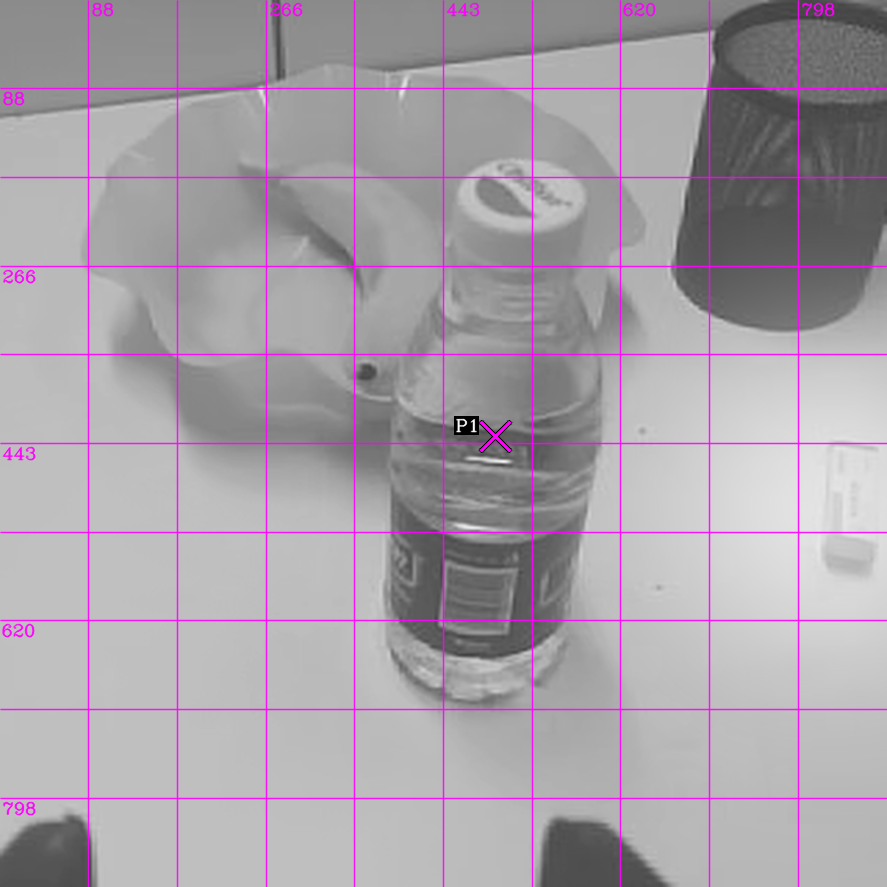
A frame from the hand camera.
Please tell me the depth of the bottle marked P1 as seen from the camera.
35.3 centimeters
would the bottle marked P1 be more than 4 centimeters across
yes
